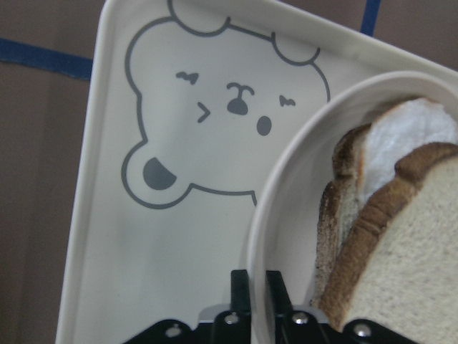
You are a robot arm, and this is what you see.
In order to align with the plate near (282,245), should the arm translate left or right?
right
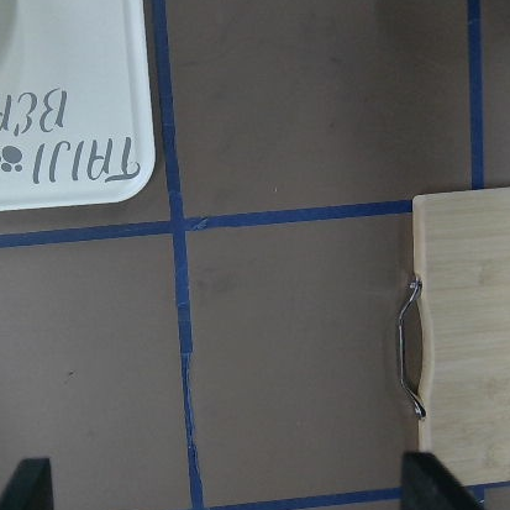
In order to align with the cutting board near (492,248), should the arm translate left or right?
right
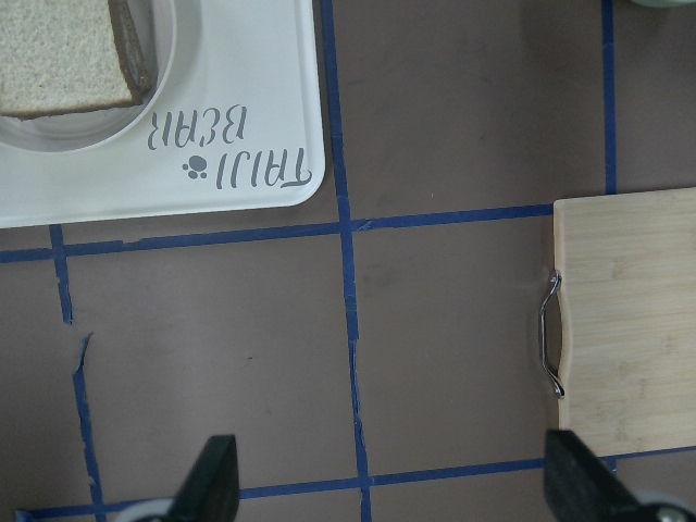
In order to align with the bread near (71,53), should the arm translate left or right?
left
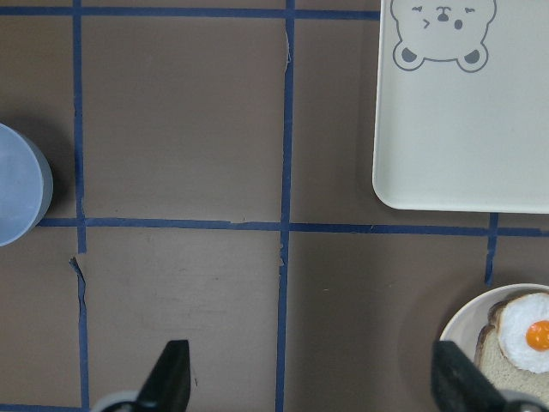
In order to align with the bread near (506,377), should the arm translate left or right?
right
